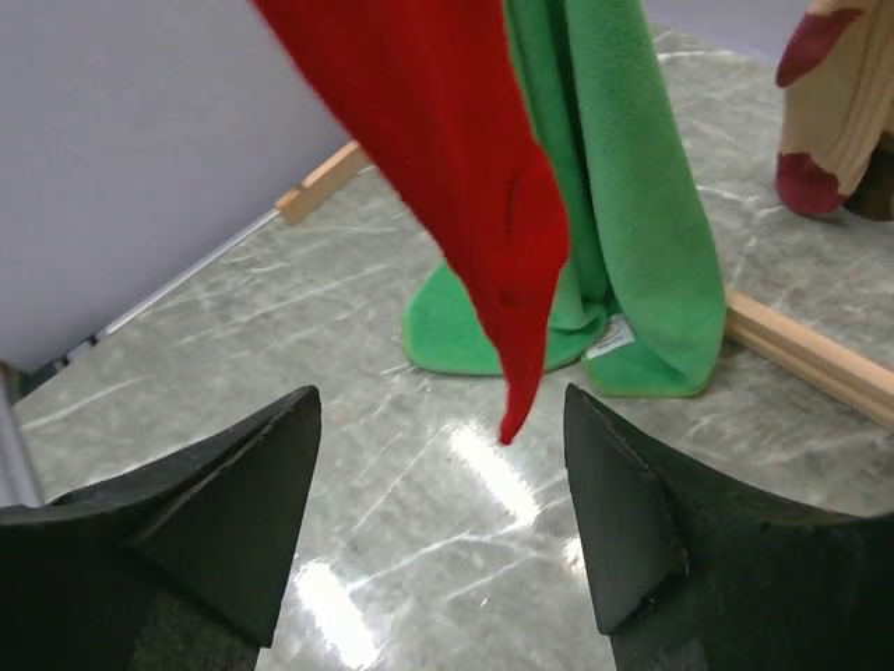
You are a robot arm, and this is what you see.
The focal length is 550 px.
<question>Relative to my fingertips, how far to the side is the green cloth at (644, 264), in cm? Reply in plain English.</question>
<answer>11.3 cm right.</answer>
<question>How much does the wrist need to advance for the fingertips to be even with the green cloth at (644, 264), in cm? Reply in plain English.</question>
<answer>15.5 cm.</answer>
